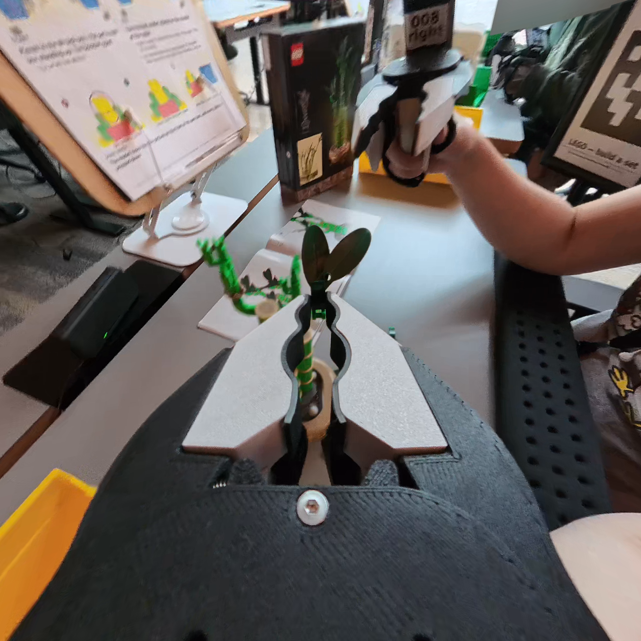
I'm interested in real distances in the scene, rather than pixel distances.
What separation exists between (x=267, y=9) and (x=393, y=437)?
337.7cm

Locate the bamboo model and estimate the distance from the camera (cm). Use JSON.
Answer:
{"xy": [229, 274], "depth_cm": 16.0}

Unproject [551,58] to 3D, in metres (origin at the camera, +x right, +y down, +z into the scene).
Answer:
(0.883, -1.001, 1.028)

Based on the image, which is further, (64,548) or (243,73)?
(243,73)

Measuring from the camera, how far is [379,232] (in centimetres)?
54.6

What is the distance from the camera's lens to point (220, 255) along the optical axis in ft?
0.501

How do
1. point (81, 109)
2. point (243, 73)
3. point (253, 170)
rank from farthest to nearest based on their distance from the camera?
point (243, 73) → point (253, 170) → point (81, 109)

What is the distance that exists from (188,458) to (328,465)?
0.271m

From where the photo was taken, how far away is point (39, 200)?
1.895m

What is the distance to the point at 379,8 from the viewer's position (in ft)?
3.163

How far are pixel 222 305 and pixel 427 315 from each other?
0.325m

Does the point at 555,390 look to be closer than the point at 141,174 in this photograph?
Yes

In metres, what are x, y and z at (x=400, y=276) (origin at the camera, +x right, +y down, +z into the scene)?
(0.141, -0.077, 0.473)

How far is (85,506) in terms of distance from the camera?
22.6 cm

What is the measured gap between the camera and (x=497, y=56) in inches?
40.24

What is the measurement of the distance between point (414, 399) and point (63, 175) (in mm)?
3034

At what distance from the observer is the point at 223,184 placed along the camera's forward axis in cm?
65.8

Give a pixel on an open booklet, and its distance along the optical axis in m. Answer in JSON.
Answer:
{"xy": [333, 222], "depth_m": 0.565}

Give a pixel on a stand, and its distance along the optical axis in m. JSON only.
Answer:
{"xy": [189, 219], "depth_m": 0.548}

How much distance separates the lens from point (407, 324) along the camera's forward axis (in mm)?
411
